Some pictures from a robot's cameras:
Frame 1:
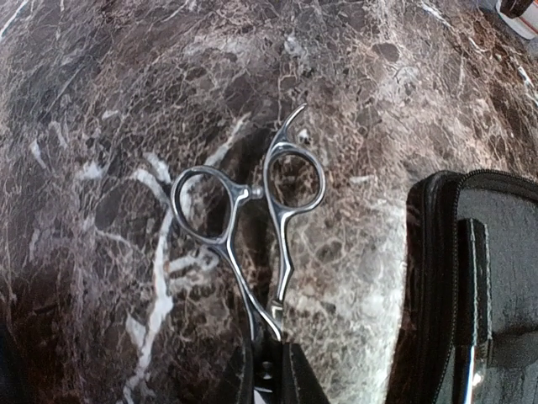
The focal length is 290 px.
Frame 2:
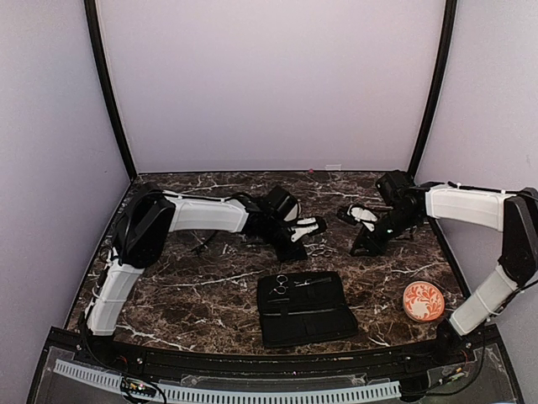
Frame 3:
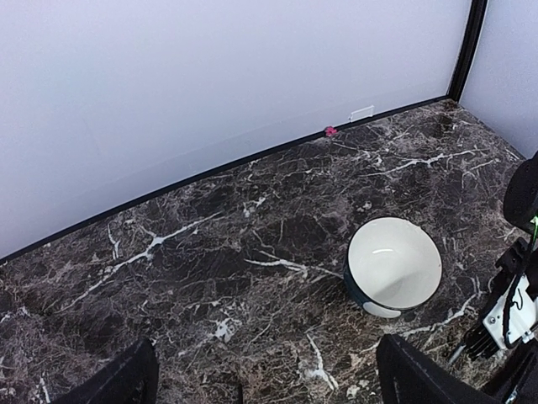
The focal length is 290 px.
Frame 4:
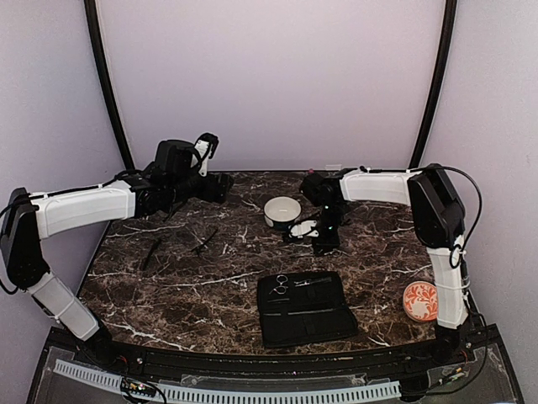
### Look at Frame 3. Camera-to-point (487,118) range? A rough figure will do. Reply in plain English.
Estimated at 23 inches.

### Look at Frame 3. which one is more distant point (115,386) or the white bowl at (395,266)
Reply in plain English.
The white bowl at (395,266) is farther.

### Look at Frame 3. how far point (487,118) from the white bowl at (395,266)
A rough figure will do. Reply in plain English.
That's roughly 24 inches.

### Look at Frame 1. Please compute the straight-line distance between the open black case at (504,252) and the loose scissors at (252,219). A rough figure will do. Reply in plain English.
Approximately 5 inches.

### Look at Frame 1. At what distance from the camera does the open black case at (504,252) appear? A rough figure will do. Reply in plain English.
Looks like 4 inches.

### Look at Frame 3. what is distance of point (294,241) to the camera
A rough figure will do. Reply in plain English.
Approximately 15 inches.

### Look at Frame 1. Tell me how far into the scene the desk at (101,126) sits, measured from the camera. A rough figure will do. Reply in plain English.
5 inches.

